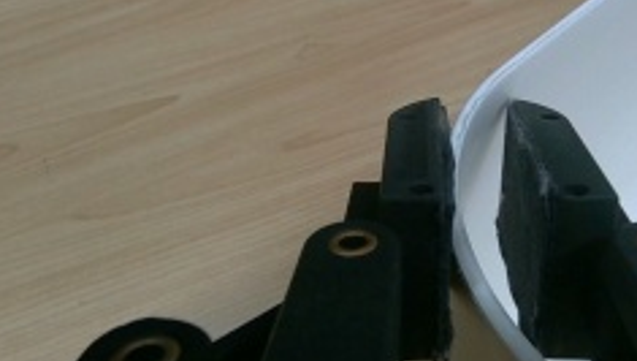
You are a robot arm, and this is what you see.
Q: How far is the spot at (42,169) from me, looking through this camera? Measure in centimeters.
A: 28.2 centimeters
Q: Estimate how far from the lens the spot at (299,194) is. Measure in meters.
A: 0.264 meters
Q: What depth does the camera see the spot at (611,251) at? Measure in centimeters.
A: 6.7 centimeters
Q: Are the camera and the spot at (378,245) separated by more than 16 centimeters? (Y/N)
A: N
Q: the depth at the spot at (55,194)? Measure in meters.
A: 0.273 meters
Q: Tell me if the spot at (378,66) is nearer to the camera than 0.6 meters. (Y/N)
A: Y
